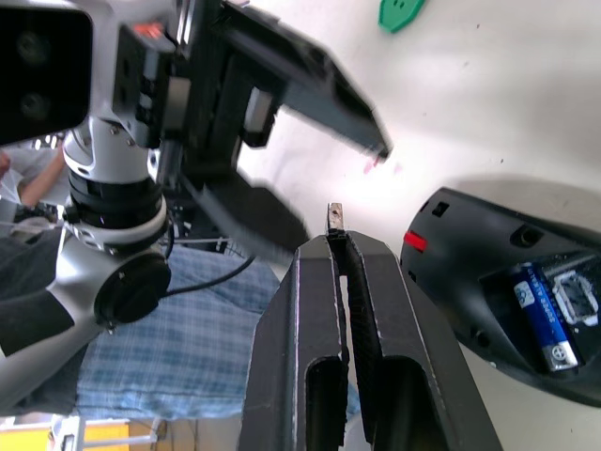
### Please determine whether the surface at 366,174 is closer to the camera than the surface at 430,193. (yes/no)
No

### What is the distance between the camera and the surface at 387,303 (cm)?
6.6

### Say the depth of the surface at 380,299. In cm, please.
6.7

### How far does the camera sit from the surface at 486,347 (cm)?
14.0

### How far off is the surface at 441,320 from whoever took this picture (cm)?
6.6

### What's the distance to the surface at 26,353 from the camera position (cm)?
25.7

